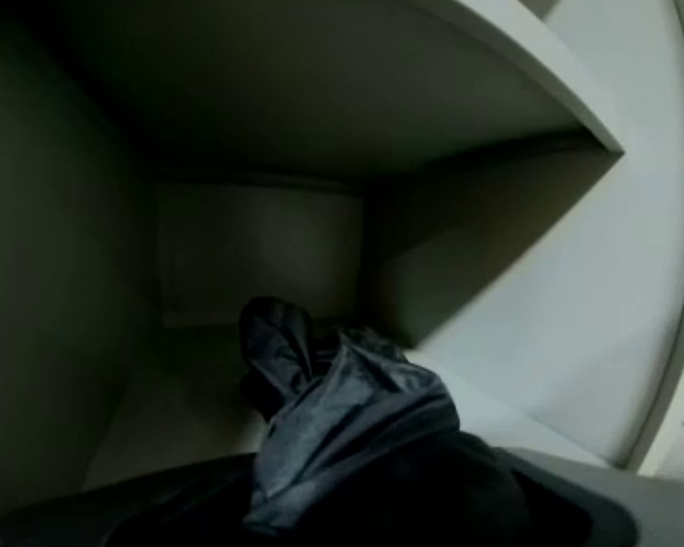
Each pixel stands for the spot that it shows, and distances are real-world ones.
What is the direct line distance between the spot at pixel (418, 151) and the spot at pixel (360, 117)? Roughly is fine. 79 millimeters
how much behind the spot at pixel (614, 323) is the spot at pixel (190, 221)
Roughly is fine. 229 millimeters
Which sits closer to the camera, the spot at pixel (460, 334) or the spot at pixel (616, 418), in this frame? the spot at pixel (616, 418)
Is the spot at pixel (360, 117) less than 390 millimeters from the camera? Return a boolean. true
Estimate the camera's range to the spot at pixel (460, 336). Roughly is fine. 241 millimeters
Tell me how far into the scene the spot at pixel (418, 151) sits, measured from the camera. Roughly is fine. 241 millimeters
